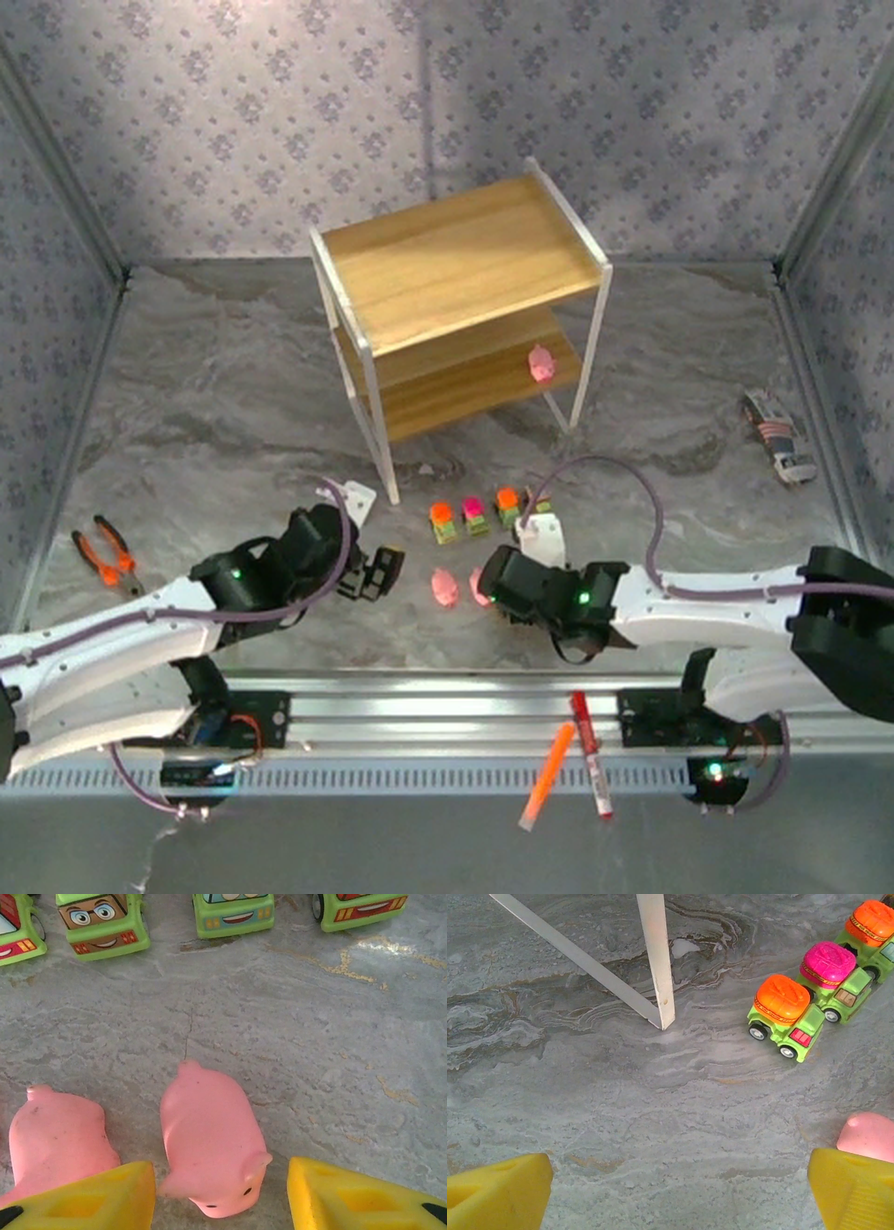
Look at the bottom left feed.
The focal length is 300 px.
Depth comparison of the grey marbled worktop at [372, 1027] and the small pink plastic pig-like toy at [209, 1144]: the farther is the grey marbled worktop.
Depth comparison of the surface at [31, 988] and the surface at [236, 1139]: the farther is the surface at [31, 988].
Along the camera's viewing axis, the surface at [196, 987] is 0.119m out.
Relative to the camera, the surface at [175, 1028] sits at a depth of 0.117m.
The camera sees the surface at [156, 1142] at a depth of 0.113m.
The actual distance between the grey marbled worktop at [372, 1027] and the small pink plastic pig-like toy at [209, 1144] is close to 0.073m.
